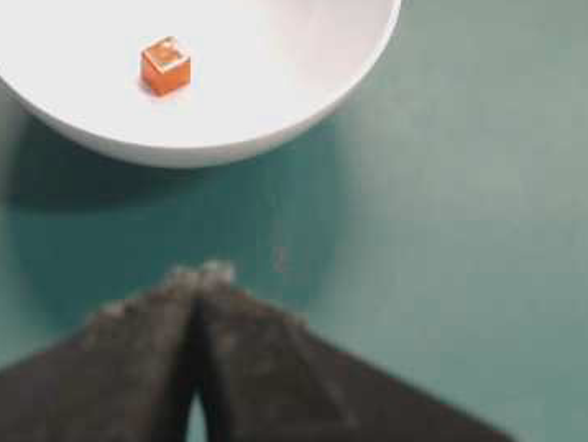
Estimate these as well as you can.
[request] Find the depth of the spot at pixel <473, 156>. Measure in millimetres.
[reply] 360
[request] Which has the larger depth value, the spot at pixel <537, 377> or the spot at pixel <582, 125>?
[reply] spot at pixel <582, 125>
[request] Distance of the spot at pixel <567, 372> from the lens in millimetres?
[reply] 311
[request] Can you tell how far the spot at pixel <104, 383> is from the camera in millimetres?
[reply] 93
